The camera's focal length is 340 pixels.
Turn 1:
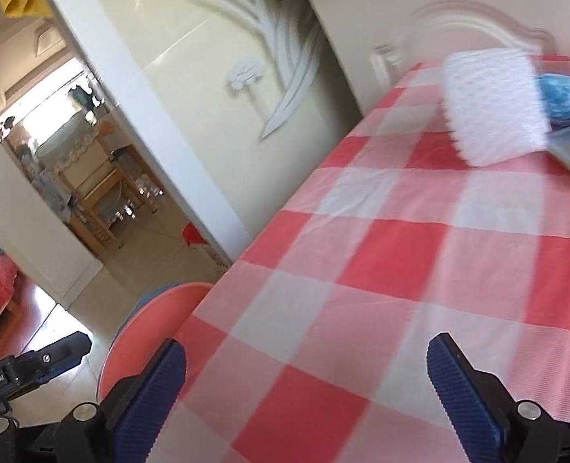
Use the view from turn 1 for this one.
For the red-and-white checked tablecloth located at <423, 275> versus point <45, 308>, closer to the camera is the red-and-white checked tablecloth located at <423, 275>.
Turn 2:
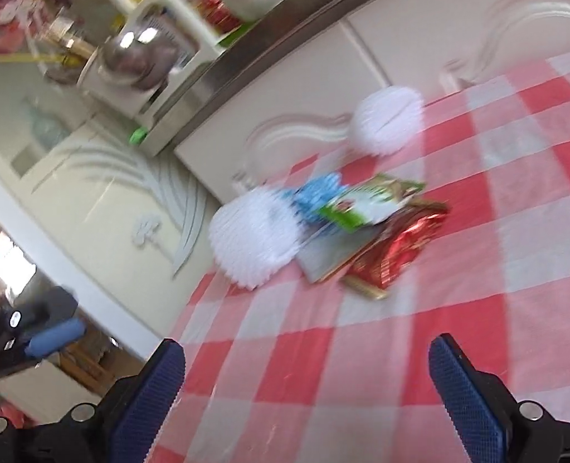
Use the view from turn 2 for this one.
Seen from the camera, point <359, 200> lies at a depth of 25 cm.
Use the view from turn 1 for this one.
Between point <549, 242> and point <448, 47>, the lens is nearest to point <549, 242>.
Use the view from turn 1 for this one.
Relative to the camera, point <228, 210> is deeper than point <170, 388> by 39 cm.
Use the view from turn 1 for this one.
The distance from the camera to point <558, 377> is 10 cm.
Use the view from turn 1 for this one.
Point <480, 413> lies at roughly 7 cm from the camera.
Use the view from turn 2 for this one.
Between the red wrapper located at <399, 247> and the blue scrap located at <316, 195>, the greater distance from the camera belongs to the blue scrap.
